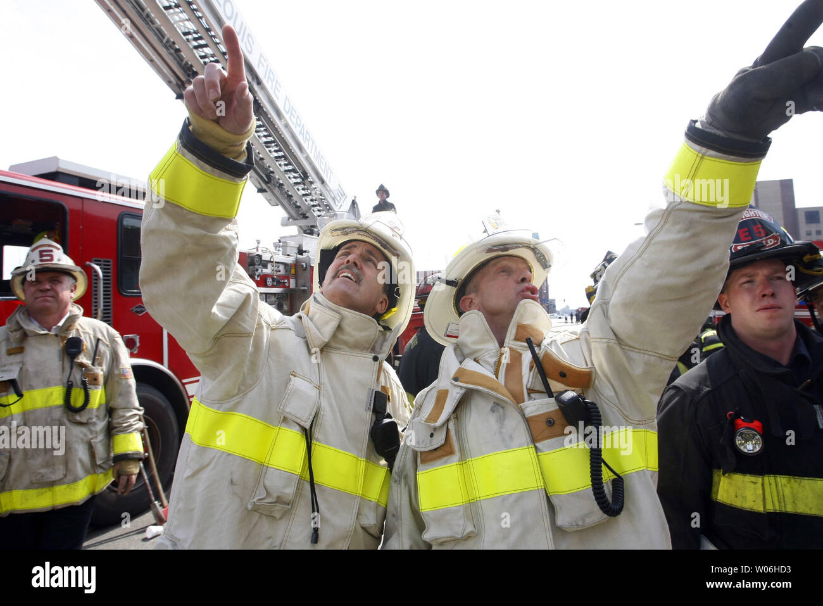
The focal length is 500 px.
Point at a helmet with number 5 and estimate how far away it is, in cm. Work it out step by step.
Location: (47, 263)
Opposite edges: (16, 268), (85, 273)
Size in pixels = sqrt((85 - 16)^2 + (273 - 268)^2) = 69 px
Real size ≈ 26.7 cm
Distance from the camera = focal length * real size / size in pixels = 500 * 26.7 / 69 = 193.5 cm
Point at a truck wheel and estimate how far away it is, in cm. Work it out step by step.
Location: (162, 460)
Opposite edges: (118, 522), (167, 398)
Size in pixels = sqrt((167 - 118)^2 + (522 - 398)^2) = 133 px
Real size ≈ 74.2 cm
Distance from the camera = focal length * real size / size in pixels = 500 * 74.2 / 133 = 278.9 cm
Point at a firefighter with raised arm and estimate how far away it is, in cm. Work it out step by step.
Location: (268, 363)
Opposite edges: (226, 25), (313, 544)
Size in pixels = sqrt((313 - 226)^2 + (544 - 25)^2) = 526 px
Real size ≈ 122.9 cm
Distance from the camera = focal length * real size / size in pixels = 500 * 122.9 / 526 = 116.8 cm
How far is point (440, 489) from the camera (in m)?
1.11
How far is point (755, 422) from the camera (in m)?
1.27
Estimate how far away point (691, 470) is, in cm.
131.6
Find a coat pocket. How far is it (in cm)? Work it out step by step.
Location: (285, 449)
Opposite edges: (268, 515), (307, 378)
Size in pixels = sqrt((307 - 268)^2 + (515 - 378)^2) = 142 px
Real size ≈ 33.1 cm
Distance from the camera = focal length * real size / size in pixels = 500 * 33.1 / 142 = 116.5 cm
